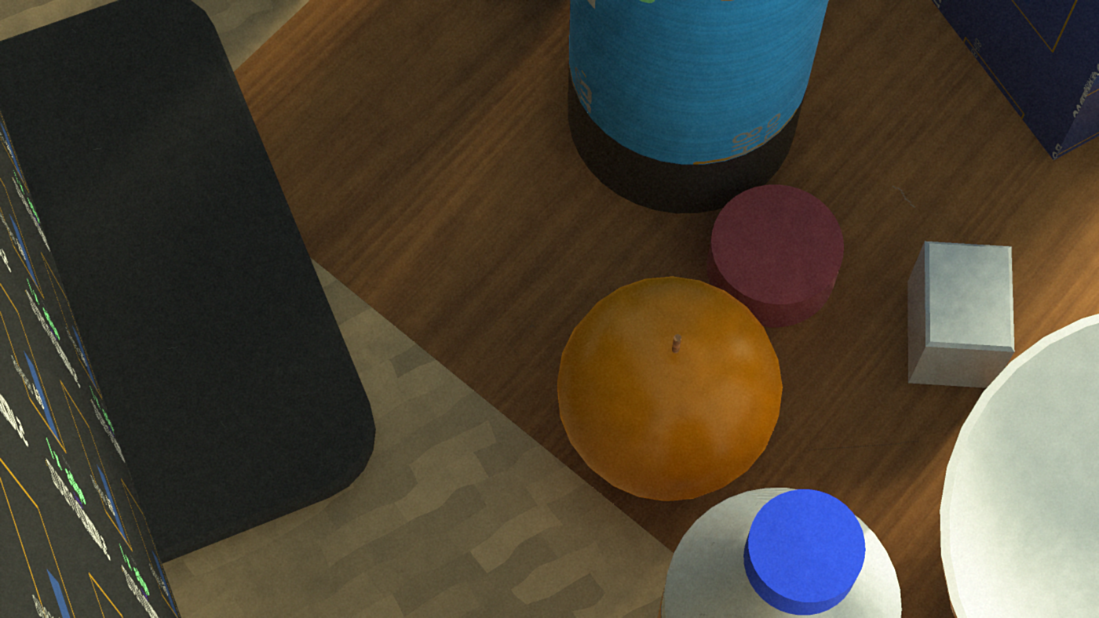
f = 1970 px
**What's the depth of the block at [960, 314] in this frame?**
Approx. 681 millimetres

**Which is more close to camera, the surface at [974, 80] or the surface at [669, 470]?**
The surface at [669, 470]

**is the surface at [20, 376] more distant from the lens than the surface at [659, 286]
True or false?**
False

**The cap at [776, 253] is how far from the camera?**
Approx. 708 millimetres

**Give me the depth of the surface at [323, 423].**
Approx. 694 millimetres

**How far does the camera sit from the surface at [169, 570]?**
Approx. 683 millimetres

